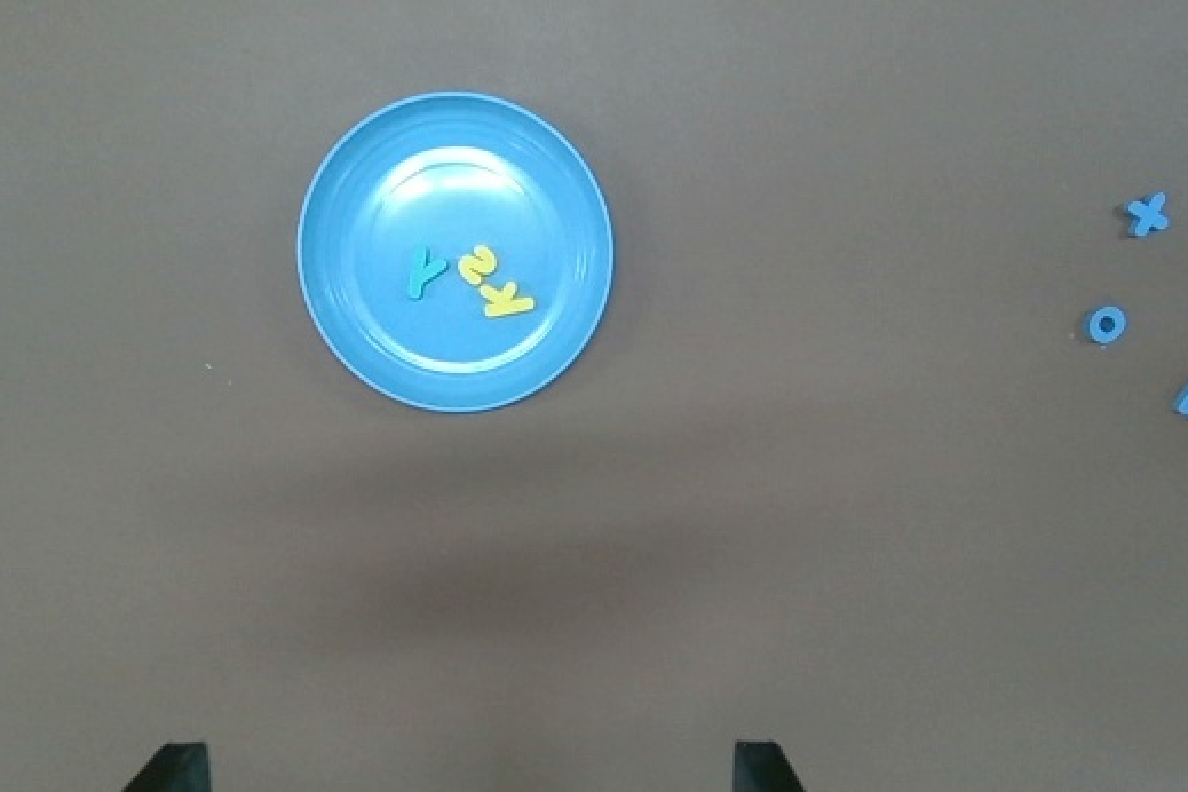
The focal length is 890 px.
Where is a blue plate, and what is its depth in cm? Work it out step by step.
Pixel: (456, 255)
Edge pixels: (455, 92), (455, 410)
Apparent size = 410 − 92 = 318 px
Actual size ≈ 19.8 cm
Depth = focal length × actual size / apparent size = 890 × 19.8 / 318 = 55.4 cm
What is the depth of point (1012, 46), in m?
0.562
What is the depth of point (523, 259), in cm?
57.3
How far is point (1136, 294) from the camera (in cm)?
59.9
